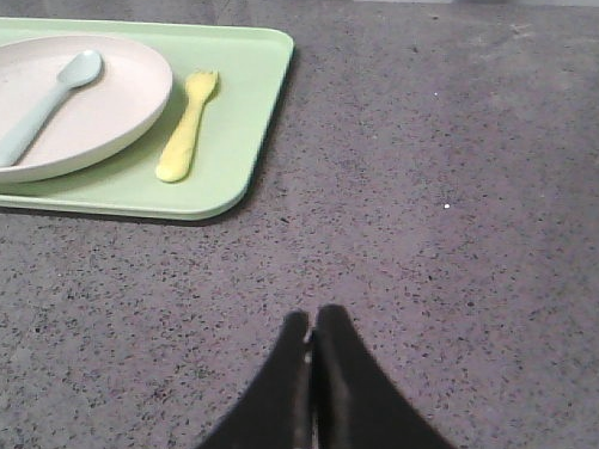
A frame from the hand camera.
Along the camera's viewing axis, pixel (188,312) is 326 mm out.
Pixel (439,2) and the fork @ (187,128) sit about 347 mm from each other.
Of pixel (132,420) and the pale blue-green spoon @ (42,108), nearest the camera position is pixel (132,420).
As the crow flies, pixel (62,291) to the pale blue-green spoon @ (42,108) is 188 mm.
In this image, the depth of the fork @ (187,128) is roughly 447 mm.
